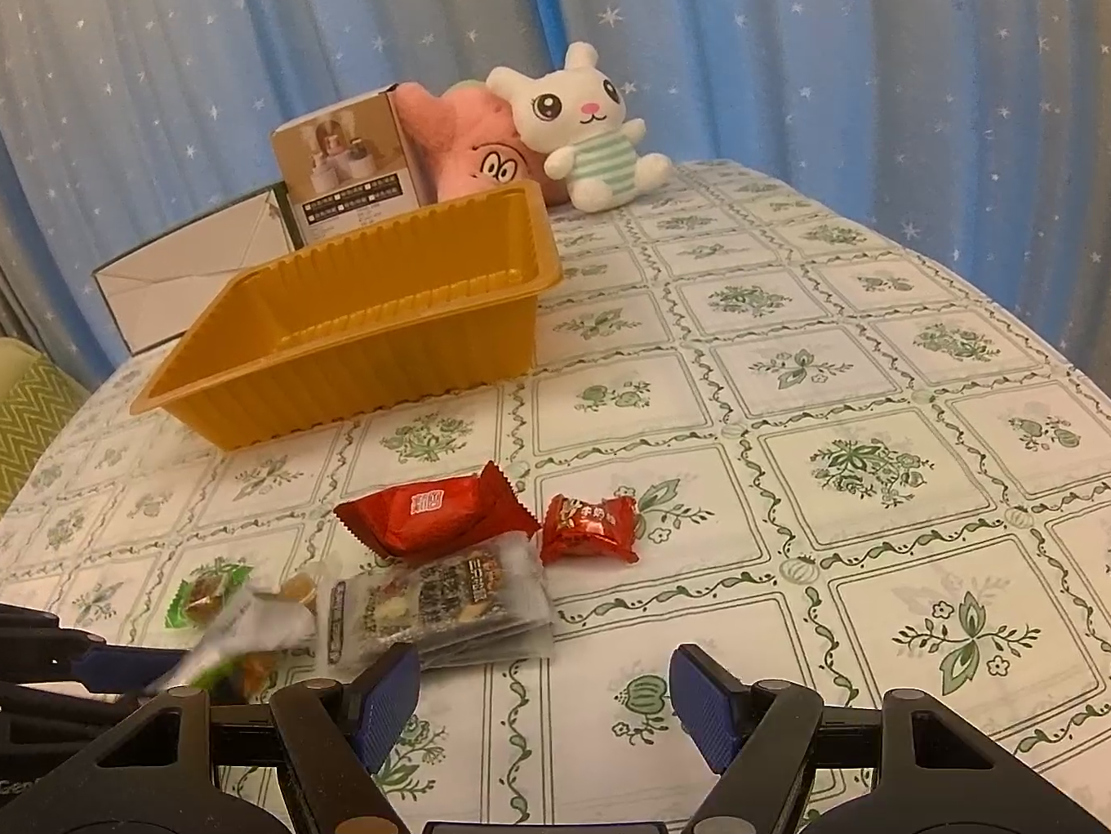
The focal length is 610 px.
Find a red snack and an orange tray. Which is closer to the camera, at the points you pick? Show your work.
Red snack: at (575, 528), depth: about 22.0 cm
Orange tray: at (430, 274), depth: about 45.9 cm
Depths: 22.0 < 45.9
Answer: red snack
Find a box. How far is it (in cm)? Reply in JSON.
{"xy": [348, 163], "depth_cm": 53.4}
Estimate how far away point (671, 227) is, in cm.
48.9
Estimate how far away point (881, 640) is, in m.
0.172
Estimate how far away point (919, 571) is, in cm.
18.7
